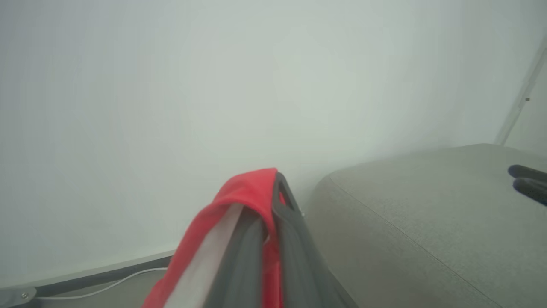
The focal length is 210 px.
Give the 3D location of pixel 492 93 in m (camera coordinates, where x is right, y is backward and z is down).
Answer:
(1.217, -1.093, -0.394)

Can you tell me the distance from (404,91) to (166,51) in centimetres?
81.7

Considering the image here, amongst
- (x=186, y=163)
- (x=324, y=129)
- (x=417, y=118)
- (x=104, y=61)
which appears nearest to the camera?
(x=104, y=61)

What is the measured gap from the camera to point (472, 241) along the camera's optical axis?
1.176 feet

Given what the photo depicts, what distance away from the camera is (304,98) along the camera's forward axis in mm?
625

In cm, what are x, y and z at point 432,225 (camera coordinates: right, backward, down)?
(31.3, -40.1, 12.3)

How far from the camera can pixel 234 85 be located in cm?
52.5

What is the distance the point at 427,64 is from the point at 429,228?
679 mm

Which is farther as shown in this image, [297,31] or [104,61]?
[297,31]

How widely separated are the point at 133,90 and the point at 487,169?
3.138ft

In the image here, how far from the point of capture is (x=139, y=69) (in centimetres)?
42.7

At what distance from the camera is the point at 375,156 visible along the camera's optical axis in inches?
35.30

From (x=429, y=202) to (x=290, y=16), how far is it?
0.549 meters

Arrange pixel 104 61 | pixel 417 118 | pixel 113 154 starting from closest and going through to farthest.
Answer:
pixel 104 61 < pixel 113 154 < pixel 417 118

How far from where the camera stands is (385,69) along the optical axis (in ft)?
2.292

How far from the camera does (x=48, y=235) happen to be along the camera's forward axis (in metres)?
0.488

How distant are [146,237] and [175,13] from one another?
1.954 feet

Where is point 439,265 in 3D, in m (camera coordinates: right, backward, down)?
(0.286, -0.348, 0.178)

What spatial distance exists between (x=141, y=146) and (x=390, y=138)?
0.913 metres

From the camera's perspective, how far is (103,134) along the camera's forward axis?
45.0 cm

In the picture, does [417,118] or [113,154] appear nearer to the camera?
[113,154]

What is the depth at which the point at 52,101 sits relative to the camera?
0.386 meters
